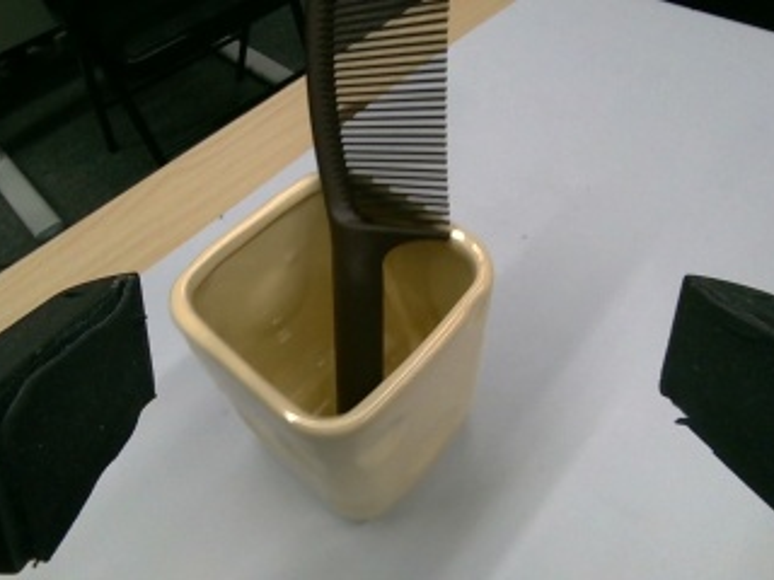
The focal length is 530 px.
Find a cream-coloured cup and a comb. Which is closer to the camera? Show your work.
Cream-coloured cup: at (250, 296), depth ≈ 19.7 cm
Comb: at (378, 39), depth ≈ 15.9 cm
Compare the depths: 15.9 < 19.7
Closer to the camera: comb
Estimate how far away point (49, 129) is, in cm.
151.9
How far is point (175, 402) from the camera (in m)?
0.26
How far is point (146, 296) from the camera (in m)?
0.30
